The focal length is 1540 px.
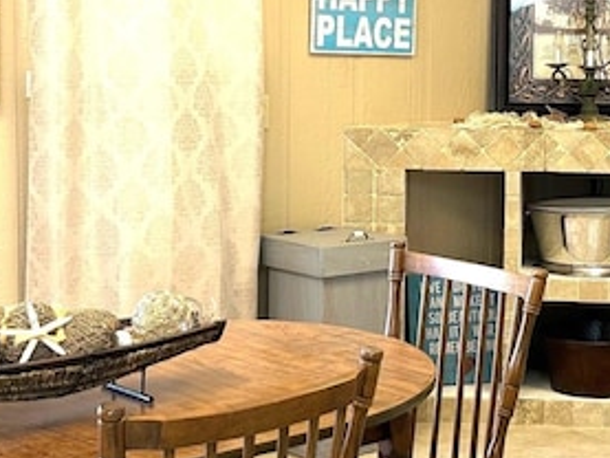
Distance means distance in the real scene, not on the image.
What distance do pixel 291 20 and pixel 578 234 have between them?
1.20 metres

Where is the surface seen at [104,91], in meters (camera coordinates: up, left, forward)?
(0.41, 0.59, 4.65)

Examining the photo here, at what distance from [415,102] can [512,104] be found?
371mm

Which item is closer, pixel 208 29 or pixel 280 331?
pixel 280 331

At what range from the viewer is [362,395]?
2200 millimetres

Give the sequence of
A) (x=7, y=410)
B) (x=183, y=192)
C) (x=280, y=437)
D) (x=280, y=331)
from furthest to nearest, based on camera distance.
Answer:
(x=183, y=192) → (x=280, y=331) → (x=7, y=410) → (x=280, y=437)

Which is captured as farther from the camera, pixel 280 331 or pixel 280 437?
pixel 280 331

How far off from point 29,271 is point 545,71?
1.98 m

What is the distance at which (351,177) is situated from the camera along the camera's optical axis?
5.22 metres

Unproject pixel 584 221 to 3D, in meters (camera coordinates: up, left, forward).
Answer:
(0.02, -0.94, 5.12)

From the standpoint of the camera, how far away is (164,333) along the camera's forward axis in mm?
2721

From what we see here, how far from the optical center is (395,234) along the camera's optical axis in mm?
5147

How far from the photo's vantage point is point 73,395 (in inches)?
106

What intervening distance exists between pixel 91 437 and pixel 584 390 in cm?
310

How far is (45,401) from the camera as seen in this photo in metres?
2.66

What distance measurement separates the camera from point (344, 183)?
5.24 metres

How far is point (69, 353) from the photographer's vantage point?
2.60 meters

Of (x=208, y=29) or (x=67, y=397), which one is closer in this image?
(x=67, y=397)

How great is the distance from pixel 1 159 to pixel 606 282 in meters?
2.00

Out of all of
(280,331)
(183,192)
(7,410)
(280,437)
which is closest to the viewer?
(280,437)

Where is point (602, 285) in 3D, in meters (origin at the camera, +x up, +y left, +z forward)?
(-0.19, -0.99, 5.09)

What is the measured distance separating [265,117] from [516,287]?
2.15 meters

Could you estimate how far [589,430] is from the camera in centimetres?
516
